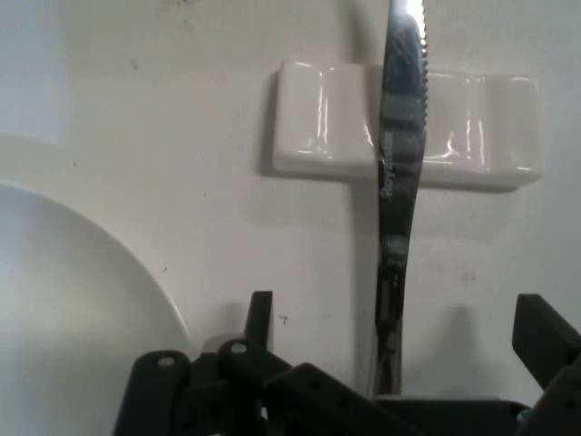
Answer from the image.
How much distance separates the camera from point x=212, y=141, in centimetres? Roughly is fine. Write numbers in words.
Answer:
twenty-two centimetres
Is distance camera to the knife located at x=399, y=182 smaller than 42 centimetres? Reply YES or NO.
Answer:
YES
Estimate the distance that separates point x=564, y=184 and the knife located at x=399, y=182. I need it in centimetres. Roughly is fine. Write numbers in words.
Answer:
seven centimetres
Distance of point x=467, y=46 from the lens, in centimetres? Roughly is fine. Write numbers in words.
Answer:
twenty-three centimetres
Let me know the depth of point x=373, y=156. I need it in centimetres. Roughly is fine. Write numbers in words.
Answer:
twenty centimetres
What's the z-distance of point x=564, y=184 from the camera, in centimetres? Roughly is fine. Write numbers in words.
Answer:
twenty-two centimetres
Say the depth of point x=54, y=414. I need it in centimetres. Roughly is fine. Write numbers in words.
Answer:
twenty centimetres
